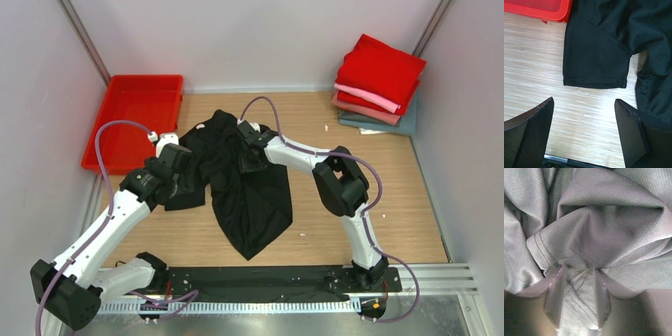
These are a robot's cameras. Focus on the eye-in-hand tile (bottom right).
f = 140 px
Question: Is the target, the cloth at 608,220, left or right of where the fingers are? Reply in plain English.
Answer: To center on the cloth at 608,220, the arm must translate right.

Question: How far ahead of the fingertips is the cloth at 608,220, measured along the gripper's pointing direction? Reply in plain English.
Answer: To be level with the cloth at 608,220, the gripper must still advance 12 mm.

